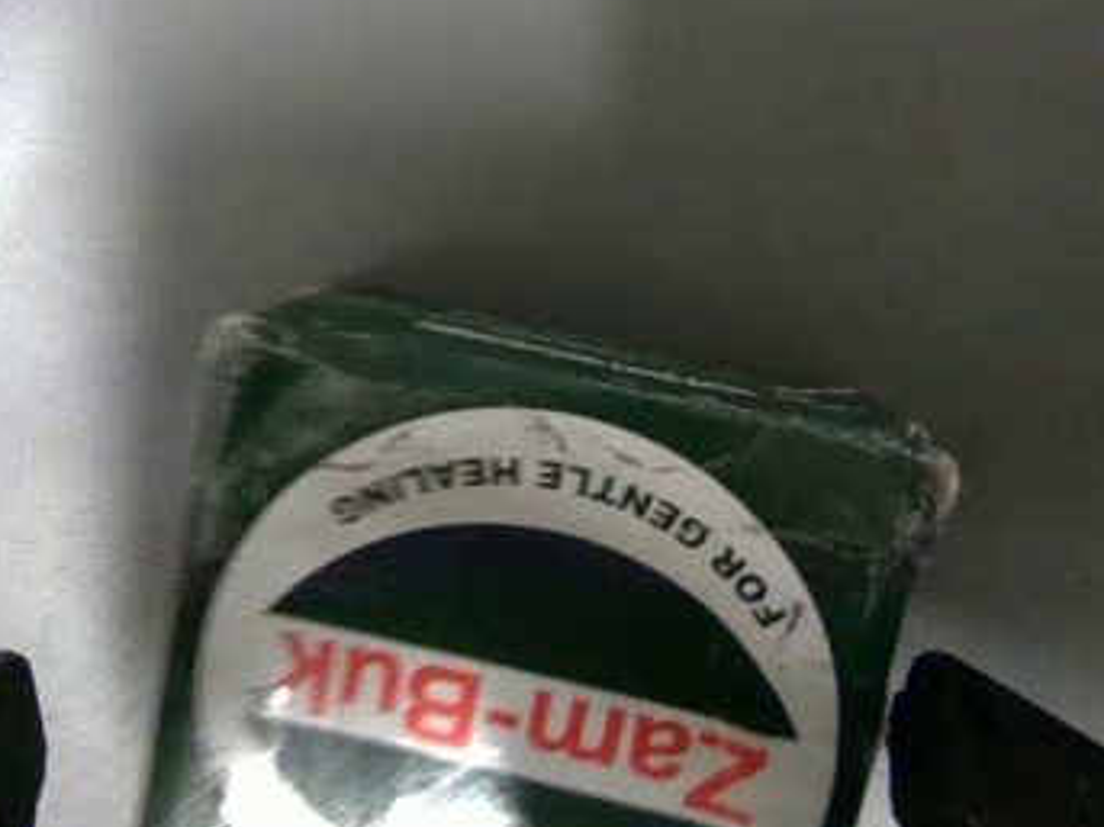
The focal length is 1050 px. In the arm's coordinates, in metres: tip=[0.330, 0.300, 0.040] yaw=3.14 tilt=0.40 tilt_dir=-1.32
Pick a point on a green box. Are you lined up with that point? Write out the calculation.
Green box: pixel (558, 545)
Spot straight below the gripper: (444, 718)
Gap right in the image ≈ 0.010 m
Gap up in the image ≈ 0.017 m
Image right, in the arm's axes = (cos(yaw), sin(yaw)) = (cos(3.14), sin(3.14)) = (-1.000, 0.002)
Image up, in the arm's axes = (-sin(yaw), cos(yaw)) = (-0.002, -1.000)
Move = gap right × image right + gap up × image up = 0.010 × (-1.000, 0.002) + 0.017 × (-0.002, -1.000) = (-0.010, -0.017) m
Goal = tip + move = (0.330, 0.300) + (-0.010, -0.017) = (0.320, 0.283) m
Length of the move = √((-0.010)² + (-0.017)²) = 0.01972 m
Lined up (within 0.02 m)? 0.01972 < 0.02, so yes
